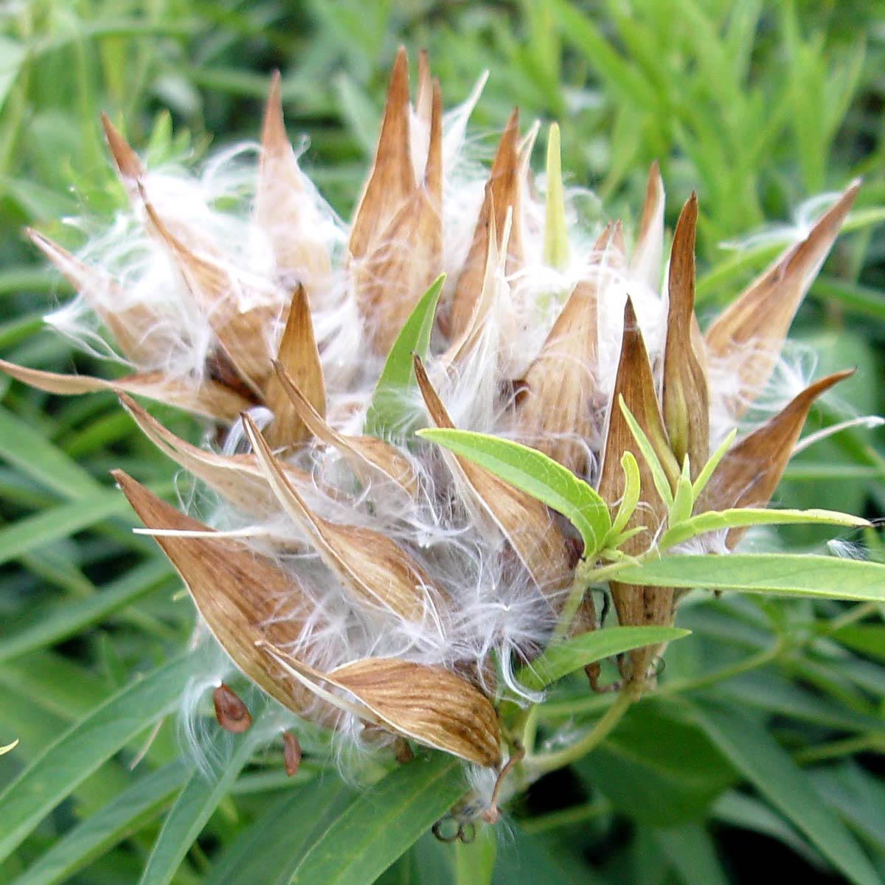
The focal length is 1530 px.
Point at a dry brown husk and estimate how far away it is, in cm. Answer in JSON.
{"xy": [771, 308], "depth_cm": 33.0}
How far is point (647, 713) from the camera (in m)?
0.428
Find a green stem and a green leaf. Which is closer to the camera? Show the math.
Green stem: pixel (582, 742), depth ≈ 32.6 cm
Green leaf: pixel (754, 519), depth ≈ 27.4 cm
Compare the depths: 27.4 < 32.6
Closer to the camera: green leaf
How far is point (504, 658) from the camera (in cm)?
29.9
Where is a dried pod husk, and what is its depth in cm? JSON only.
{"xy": [650, 500], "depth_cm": 29.0}
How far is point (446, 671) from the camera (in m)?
0.292
